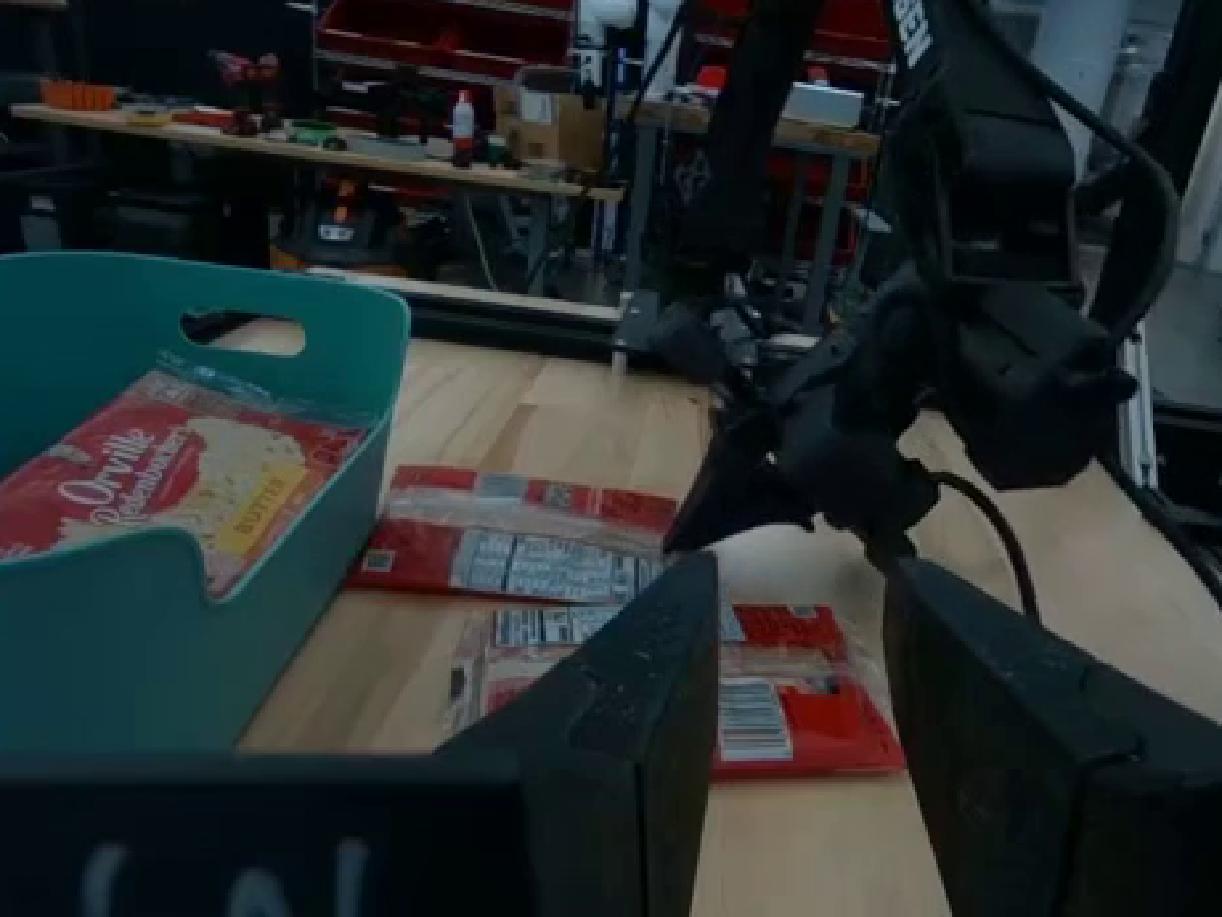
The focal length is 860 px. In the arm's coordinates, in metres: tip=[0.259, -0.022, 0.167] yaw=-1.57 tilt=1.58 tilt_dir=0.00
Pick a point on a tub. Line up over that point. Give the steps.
Tub: at (80, 647)
Where the gripper would land: below the picture
Offset right in the picture ≈ -0.165 m
Offset up in the picture ≈ 0.091 m
Picture right, in the arm's axes = (cos(yaw), sin(yaw)) = (cos(-1.57), sin(-1.57)) = (0.001, -1.000)
Picture up, in the arm's axes = (-sin(yaw), cos(yaw)) = (1.000, 0.001)
Move = offset right · picture right + offset up · picture up = -0.165 · (0.001, -1.000) + 0.091 · (1.000, 0.001) = (0.091, 0.165) m
Target = tip + move = (0.259, -0.022) + (0.091, 0.165) = (0.350, 0.143) m
Length of the move = √(0.091² + 0.165²) = 0.188 m
Lined up to begin with (within 0.02 m)? 0.188 ≥ 0.02, so no
